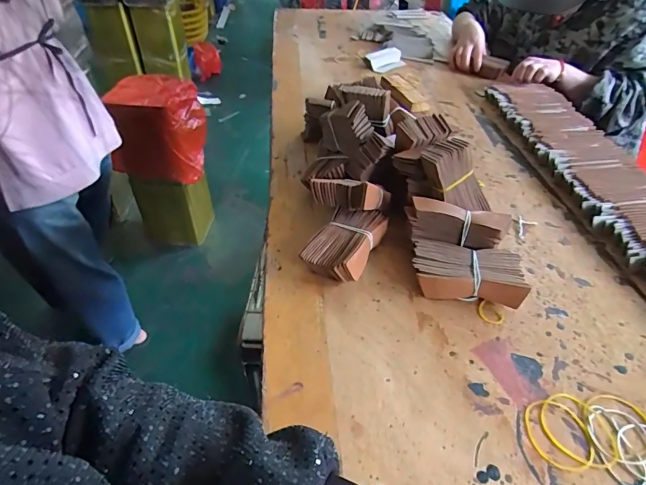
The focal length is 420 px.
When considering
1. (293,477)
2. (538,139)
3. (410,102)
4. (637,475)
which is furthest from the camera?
(410,102)

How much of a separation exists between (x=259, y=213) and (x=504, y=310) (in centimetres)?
169.8

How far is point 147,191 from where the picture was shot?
175.1cm

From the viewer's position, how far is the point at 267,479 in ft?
0.71

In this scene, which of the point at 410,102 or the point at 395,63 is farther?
the point at 395,63

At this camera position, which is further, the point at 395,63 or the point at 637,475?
the point at 395,63

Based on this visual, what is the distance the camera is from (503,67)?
1.02 meters

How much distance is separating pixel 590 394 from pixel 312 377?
0.902 ft

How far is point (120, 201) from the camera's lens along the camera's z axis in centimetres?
186.7

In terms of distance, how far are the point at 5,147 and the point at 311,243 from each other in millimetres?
693

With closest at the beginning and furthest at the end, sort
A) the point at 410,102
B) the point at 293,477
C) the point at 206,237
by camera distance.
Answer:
the point at 293,477
the point at 410,102
the point at 206,237

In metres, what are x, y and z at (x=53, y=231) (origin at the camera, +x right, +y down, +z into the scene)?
(-0.614, -0.025, 0.994)

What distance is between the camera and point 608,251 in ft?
1.80

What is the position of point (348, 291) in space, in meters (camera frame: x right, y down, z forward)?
(0.032, 0.059, 0.504)

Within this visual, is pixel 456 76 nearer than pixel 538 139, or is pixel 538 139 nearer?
pixel 538 139

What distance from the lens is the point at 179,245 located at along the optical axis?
1836mm

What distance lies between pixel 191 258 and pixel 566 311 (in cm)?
157.1

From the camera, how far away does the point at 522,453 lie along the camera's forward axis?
359 mm

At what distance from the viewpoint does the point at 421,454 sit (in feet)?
1.19

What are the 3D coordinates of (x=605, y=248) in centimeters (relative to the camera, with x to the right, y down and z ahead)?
(38.9, 0.8, 55.4)

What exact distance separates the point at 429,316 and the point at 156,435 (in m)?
0.31

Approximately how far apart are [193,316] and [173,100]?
0.80 m

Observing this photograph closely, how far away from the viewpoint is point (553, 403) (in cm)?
39.1
